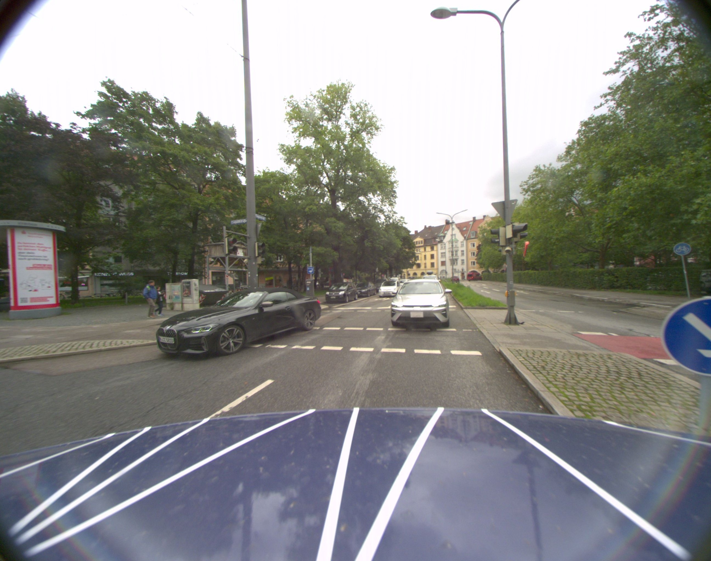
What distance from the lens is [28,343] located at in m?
7.34

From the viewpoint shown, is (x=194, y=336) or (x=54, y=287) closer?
(x=194, y=336)

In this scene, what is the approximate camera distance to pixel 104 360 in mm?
5830

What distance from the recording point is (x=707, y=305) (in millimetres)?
11582

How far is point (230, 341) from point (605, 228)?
88.9ft

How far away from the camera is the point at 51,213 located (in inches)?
514

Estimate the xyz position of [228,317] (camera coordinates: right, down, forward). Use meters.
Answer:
(-2.96, 0.79, 5.74)

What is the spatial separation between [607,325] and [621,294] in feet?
47.8

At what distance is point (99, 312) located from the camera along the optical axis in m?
13.8

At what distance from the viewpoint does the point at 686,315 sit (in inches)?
371

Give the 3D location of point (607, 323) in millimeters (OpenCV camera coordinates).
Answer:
(8620, 1372, 8594)

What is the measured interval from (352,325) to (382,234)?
21.1 meters

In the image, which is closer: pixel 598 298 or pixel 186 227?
pixel 598 298

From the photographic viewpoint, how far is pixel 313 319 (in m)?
8.14

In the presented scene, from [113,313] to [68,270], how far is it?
11.3 m

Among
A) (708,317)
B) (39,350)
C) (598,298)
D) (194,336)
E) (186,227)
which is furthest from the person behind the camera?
(186,227)

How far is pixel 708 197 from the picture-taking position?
1098 centimetres

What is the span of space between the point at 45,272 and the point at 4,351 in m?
6.96

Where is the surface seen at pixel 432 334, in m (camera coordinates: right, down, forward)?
(2.30, 1.54, 7.54)

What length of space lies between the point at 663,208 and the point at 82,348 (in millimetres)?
25601

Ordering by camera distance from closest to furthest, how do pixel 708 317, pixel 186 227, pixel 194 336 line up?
pixel 194 336
pixel 708 317
pixel 186 227

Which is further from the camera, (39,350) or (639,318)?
(639,318)

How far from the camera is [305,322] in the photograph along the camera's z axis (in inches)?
313
